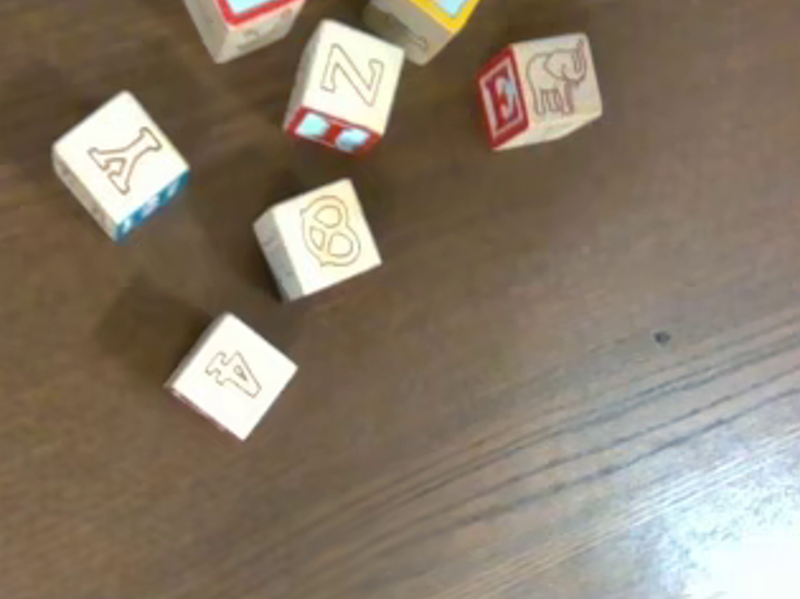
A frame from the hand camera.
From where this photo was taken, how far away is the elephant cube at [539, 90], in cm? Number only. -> 29
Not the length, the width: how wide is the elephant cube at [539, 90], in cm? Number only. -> 4
